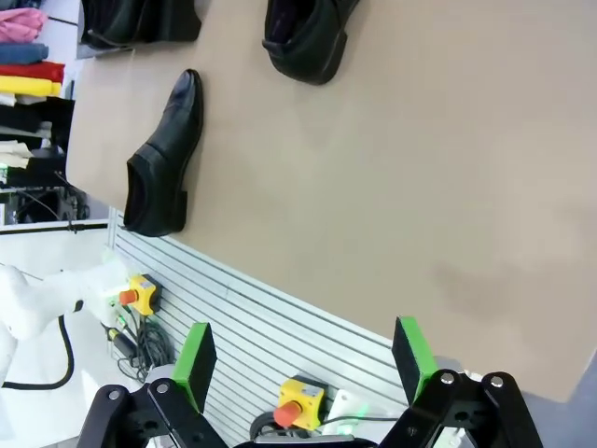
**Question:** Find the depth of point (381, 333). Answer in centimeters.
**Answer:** 38.5

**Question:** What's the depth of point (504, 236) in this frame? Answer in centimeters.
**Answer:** 30.7

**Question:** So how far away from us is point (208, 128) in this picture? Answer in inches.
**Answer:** 19.7

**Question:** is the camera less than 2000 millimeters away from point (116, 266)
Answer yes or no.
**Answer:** Yes

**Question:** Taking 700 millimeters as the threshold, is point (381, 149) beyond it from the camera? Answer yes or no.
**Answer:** No

